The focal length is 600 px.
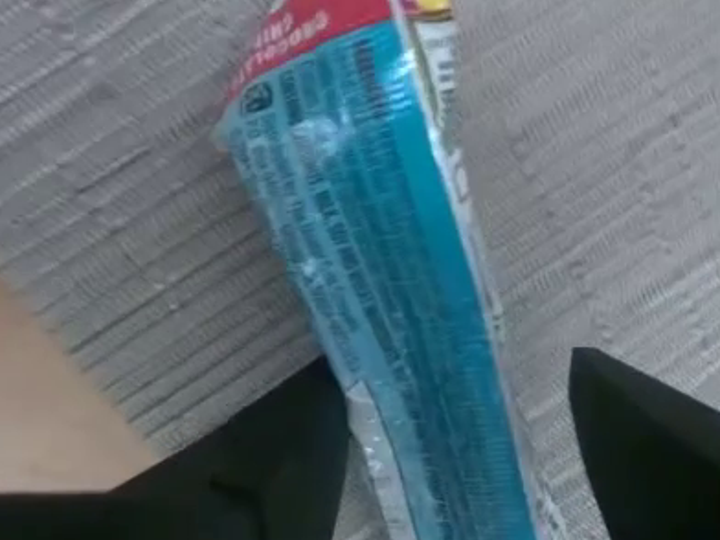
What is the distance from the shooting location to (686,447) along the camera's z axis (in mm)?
67

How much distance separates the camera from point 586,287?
0.435 ft

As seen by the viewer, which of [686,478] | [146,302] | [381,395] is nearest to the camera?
[686,478]

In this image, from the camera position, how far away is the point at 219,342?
0.120m

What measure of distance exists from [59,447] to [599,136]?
0.126 m

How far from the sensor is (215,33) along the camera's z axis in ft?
0.345

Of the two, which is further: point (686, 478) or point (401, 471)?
point (401, 471)

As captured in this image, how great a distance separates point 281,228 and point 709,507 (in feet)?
0.212

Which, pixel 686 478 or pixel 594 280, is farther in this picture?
pixel 594 280

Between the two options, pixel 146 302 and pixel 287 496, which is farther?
pixel 146 302

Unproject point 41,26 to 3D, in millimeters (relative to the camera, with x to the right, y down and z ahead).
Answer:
(-52, -40, 101)

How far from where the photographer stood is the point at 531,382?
13.7 centimetres

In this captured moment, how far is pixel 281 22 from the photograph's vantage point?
0.292 feet

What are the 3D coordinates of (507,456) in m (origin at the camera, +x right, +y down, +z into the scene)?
(0.025, 0.031, 0.097)

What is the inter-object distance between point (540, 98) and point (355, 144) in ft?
0.184

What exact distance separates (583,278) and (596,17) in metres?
0.055

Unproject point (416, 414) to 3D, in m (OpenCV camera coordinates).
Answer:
(0.009, 0.023, 0.095)

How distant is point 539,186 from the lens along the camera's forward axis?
4.88 inches

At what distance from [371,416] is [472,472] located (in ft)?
0.066

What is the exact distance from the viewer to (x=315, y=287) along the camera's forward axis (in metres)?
0.090

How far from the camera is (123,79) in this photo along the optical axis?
105mm

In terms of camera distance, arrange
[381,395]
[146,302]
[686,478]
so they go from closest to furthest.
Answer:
[686,478] < [381,395] < [146,302]
